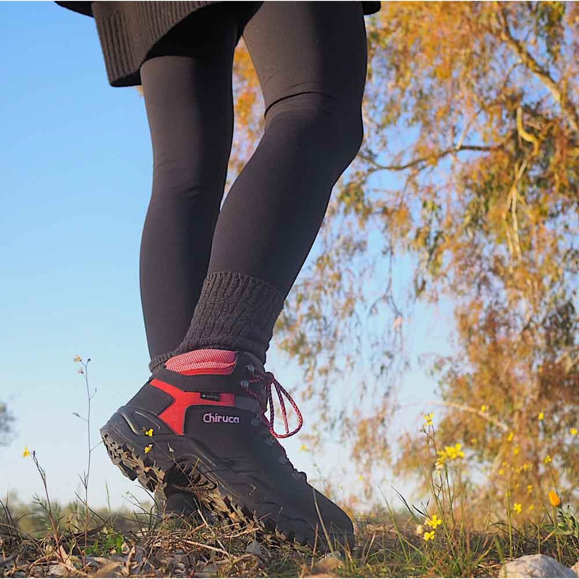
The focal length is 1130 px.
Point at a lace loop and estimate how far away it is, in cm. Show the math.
Pixel: (279, 392)
Opposite edges: (256, 369), (292, 435)
Apparent size = √((292 - 256)² + (435 - 369)²) = 75 px
True size ≈ 7.8 cm
Distance from the camera = focal length × true size / apparent size = 1130 × 7.8 / 75 = 117.5 cm
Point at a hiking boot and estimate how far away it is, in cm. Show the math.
Pixel: (220, 448)
Opposite edges: (138, 391), (352, 540)
Apparent size = √((352 - 138)² + (540 - 391)²) = 261 px
True size ≈ 25.7 cm
Distance from the camera = focal length × true size / apparent size = 1130 × 25.7 / 261 = 111.3 cm
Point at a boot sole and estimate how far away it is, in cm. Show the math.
Pixel: (199, 482)
Opposite edges: (100, 430), (350, 544)
Apparent size = √((350 - 100)² + (544 - 430)²) = 275 px
True size ≈ 27.0 cm
Distance from the camera = focal length × true size / apparent size = 1130 × 27.0 / 275 = 110.9 cm
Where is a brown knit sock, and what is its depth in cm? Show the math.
Pixel: (231, 316)
Opposite edges: (148, 364), (278, 290)
Apparent size = √((278 - 148)² + (364 - 290)²) = 150 px
True size ≈ 14.8 cm
Distance from the camera = focal length × true size / apparent size = 1130 × 14.8 / 150 = 111.5 cm
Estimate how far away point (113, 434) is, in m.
1.120
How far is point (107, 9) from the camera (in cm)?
139.4
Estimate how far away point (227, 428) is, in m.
1.116
